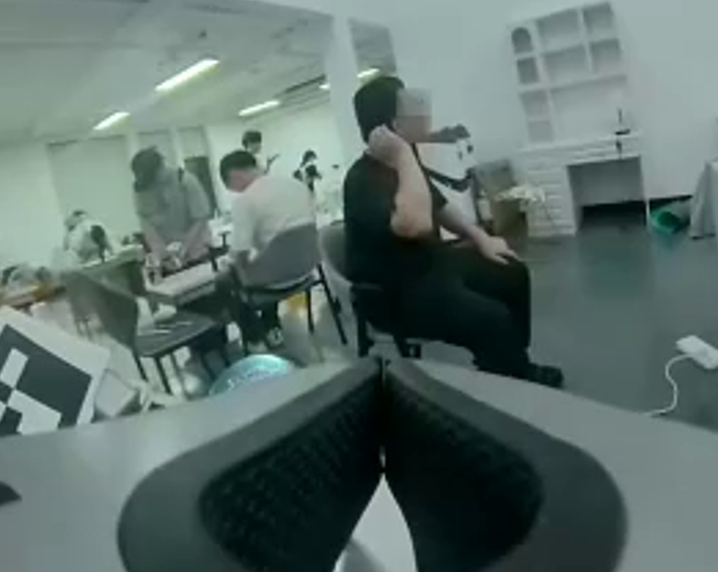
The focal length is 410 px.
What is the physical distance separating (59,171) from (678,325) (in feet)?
26.251

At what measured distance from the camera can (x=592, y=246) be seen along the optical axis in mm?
3253

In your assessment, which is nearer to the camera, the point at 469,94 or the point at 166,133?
the point at 469,94

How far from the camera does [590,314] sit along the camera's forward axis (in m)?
2.279

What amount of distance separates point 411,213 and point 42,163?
704.7 cm

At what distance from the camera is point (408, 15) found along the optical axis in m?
3.925

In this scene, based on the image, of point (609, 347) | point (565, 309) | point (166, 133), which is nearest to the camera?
point (609, 347)

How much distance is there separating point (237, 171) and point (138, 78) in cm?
348.5

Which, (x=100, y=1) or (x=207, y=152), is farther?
(x=207, y=152)

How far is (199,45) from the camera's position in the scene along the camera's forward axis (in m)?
3.949

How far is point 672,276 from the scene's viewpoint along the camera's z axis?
2329 mm

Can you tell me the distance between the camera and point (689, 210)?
10.132ft

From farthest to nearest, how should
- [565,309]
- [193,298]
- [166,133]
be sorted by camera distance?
1. [166,133]
2. [193,298]
3. [565,309]

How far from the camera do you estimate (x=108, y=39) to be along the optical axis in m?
3.230

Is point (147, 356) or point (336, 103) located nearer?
point (147, 356)

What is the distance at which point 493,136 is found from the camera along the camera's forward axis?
391.2cm

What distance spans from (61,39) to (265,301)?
320.2 centimetres

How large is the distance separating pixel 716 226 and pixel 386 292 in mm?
1353

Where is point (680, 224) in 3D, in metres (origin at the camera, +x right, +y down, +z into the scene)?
(2.719, -0.361, 2.991)

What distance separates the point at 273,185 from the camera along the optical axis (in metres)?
2.312

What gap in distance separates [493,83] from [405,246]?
10.232 feet

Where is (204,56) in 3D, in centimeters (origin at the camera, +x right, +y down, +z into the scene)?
(-191.0, -264.6, 429.0)

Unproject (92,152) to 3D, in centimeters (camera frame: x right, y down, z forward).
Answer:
(-466.2, -203.7, 627.2)
